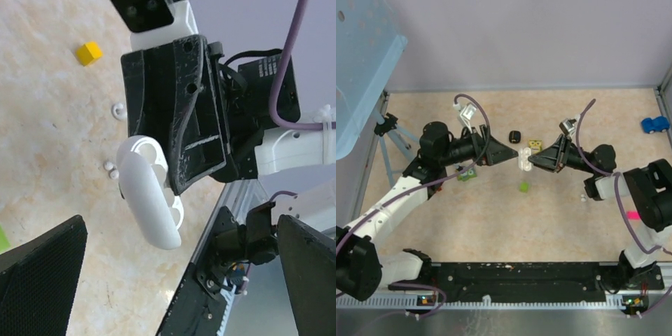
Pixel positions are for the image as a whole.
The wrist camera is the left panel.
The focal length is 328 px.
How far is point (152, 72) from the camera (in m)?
0.260
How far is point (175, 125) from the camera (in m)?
0.220
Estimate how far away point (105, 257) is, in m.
0.427
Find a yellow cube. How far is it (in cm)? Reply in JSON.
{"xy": [89, 52], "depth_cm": 48.8}
